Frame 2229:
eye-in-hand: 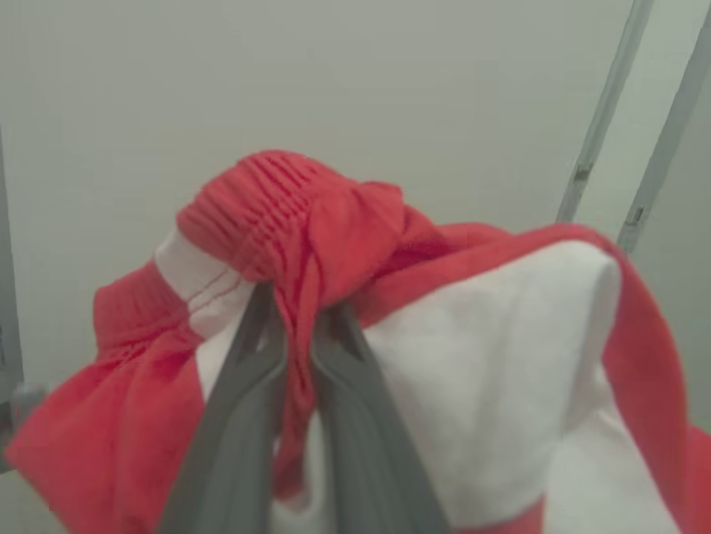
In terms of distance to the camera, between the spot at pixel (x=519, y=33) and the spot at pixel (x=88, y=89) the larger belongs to the spot at pixel (x=519, y=33).
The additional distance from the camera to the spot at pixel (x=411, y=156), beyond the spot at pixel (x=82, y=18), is 328 mm.
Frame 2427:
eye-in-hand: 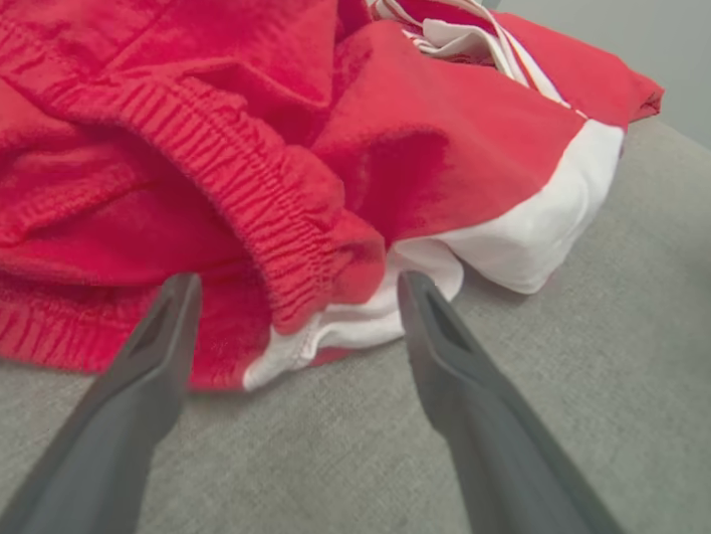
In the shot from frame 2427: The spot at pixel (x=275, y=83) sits 133 mm from the camera.
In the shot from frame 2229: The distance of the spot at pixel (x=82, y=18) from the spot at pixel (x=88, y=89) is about 62 mm.
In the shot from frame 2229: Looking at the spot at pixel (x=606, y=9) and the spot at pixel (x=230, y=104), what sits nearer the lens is the spot at pixel (x=230, y=104).
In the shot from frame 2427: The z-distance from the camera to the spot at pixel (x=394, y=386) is 159 mm.
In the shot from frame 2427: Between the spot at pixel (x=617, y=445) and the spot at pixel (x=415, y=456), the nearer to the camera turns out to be the spot at pixel (x=415, y=456).
